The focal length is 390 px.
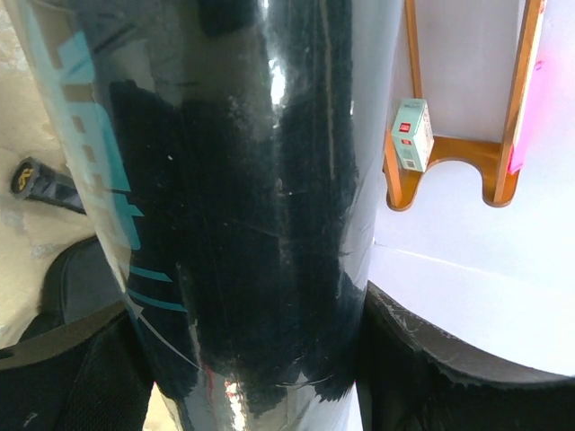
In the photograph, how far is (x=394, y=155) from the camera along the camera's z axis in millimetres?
532

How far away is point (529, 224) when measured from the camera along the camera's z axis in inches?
29.08

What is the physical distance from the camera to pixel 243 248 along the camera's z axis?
0.071m

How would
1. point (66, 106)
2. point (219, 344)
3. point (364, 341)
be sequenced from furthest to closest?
point (364, 341), point (219, 344), point (66, 106)

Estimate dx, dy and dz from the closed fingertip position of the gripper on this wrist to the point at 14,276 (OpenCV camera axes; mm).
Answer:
(-201, 20, 145)

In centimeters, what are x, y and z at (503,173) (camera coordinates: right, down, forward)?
(28.4, -5.5, 50.5)

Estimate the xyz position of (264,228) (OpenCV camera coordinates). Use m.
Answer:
(-0.004, 0.002, 0.070)

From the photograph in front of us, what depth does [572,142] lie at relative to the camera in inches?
21.24

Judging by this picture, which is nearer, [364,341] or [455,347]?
[455,347]

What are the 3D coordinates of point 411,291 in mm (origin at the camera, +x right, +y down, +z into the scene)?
(329, 202, 1024)

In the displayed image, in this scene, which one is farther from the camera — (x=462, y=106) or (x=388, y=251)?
(x=388, y=251)

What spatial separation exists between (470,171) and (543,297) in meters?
0.456

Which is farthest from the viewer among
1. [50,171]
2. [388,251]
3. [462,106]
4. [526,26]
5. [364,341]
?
[388,251]

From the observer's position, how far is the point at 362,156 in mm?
76

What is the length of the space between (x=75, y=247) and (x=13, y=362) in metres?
0.283

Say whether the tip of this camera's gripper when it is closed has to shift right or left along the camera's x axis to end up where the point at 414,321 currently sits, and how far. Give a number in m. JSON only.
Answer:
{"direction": "right", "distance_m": 0.041}

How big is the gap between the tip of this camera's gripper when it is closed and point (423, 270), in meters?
0.982

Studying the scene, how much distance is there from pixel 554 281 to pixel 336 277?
1005 mm

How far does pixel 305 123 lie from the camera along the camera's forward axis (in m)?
0.063

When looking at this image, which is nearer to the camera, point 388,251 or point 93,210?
point 93,210

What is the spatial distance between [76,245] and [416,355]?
0.314 meters

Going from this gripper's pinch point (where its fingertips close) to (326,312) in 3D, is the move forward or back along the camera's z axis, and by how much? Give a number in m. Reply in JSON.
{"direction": "back", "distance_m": 0.060}

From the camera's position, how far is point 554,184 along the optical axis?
620 millimetres

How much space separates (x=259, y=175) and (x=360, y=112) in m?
0.022

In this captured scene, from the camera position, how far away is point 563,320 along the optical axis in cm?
87.2

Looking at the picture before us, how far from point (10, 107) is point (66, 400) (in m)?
0.269

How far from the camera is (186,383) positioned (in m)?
0.094
